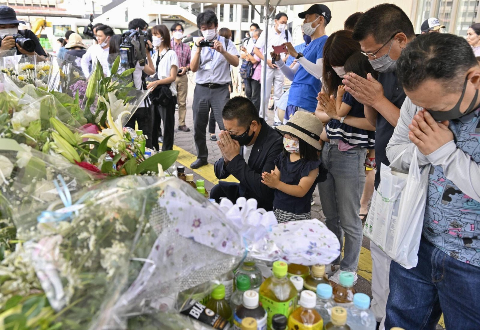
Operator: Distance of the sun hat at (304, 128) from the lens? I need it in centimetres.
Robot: 312.6cm
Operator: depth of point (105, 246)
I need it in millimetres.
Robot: 2031mm
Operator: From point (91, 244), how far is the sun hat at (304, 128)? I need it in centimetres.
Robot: 153.8cm
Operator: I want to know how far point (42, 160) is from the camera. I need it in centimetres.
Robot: 223.0cm
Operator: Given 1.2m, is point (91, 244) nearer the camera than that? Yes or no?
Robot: No
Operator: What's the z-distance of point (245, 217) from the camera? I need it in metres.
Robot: 2.252m
